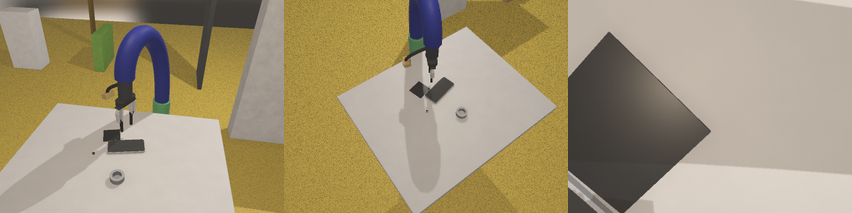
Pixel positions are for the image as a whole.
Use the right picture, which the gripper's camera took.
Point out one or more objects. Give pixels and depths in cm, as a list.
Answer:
- tile (615, 126): 14.9 cm

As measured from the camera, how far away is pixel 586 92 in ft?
0.473

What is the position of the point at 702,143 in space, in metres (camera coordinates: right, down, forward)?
(-0.004, 0.020, 0.156)

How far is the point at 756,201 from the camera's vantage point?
0.543 ft

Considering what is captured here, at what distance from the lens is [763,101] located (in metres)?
0.153

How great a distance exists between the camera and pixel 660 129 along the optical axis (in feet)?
0.494

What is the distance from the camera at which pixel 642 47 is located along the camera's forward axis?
144mm

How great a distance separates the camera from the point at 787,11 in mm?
145

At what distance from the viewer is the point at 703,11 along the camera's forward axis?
0.467 feet

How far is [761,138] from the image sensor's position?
158 millimetres

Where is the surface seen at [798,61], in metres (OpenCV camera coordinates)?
(0.044, -0.022, 0.150)
